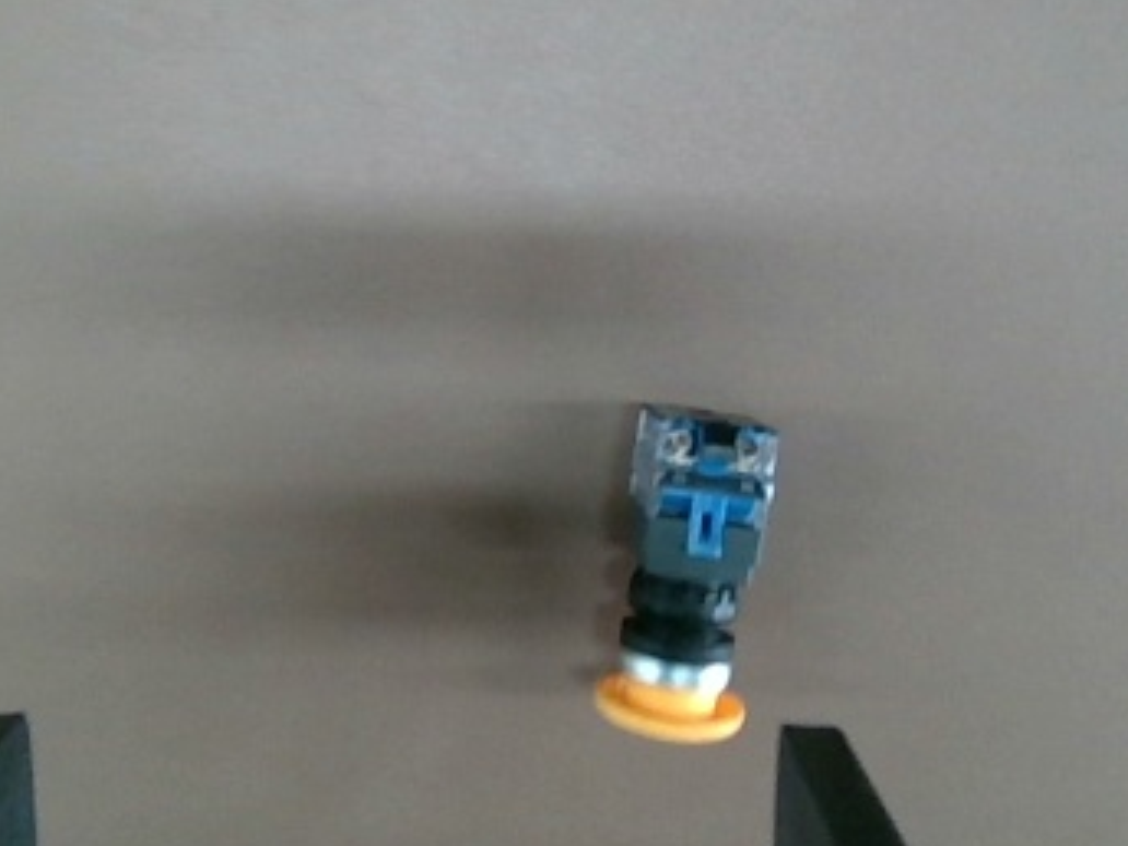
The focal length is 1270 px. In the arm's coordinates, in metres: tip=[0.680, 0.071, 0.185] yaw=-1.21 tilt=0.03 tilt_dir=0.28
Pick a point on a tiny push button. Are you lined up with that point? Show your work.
Tiny push button: at (690, 578)
Going straight down, the gripper lands at: (452, 459)
Error right in the image: about 0.060 m
Error up in the image: about -0.025 m
Image right, in the arm's axes = (cos(yaw), sin(yaw)) = (cos(-1.21), sin(-1.21)) = (0.353, -0.936)
Image up, in the arm's axes = (-sin(yaw), cos(yaw)) = (0.936, 0.353)
Move = error right * image right + error up * image up = 0.060 * (0.353, -0.936) + (-0.025) * (0.936, 0.353) = (-0.002, -0.065) m
Target = tip + move = (0.680, 0.071) + (-0.002, -0.065) = (0.678, 0.006) m
Length of the move = sqrt((-0.002)^2 + (-0.065)^2) = 0.065 m
Lined up (within 0.02 m)? 0.065 >= 0.02, so no
